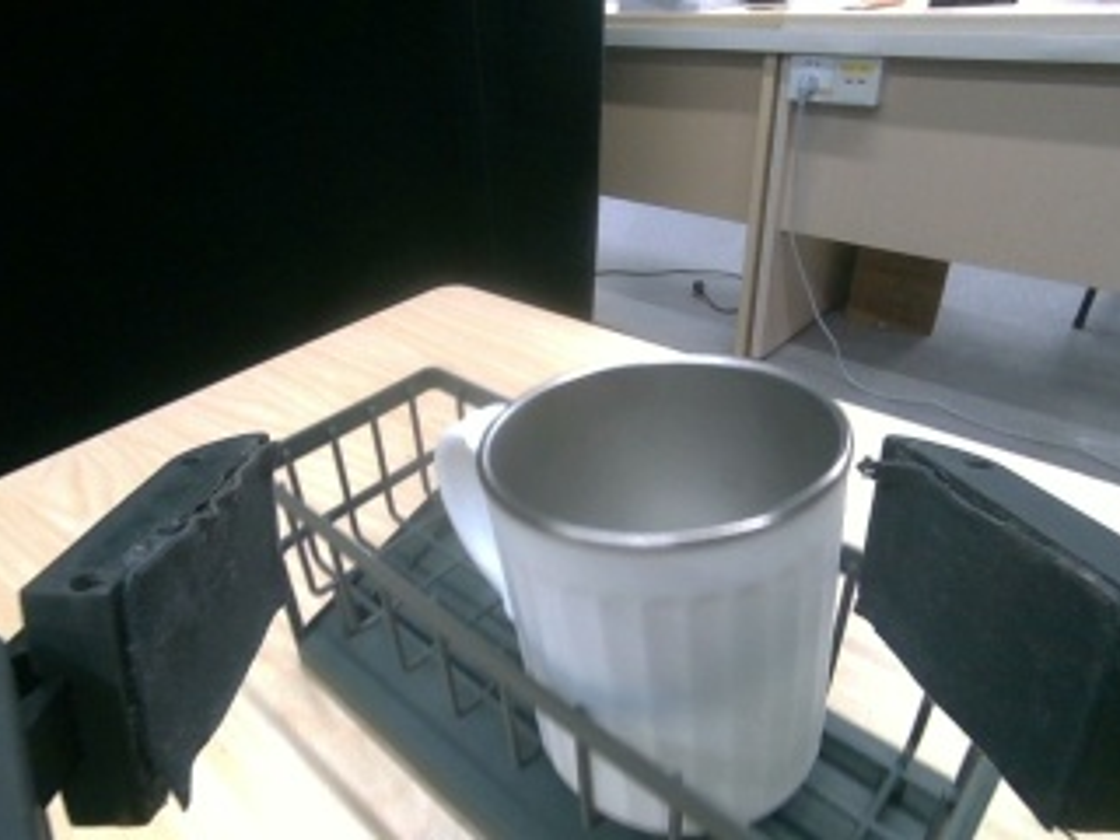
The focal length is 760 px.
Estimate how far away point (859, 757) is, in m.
0.222
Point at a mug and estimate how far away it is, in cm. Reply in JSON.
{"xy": [642, 488], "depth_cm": 22.5}
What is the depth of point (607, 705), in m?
0.173
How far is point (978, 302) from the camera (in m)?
1.978
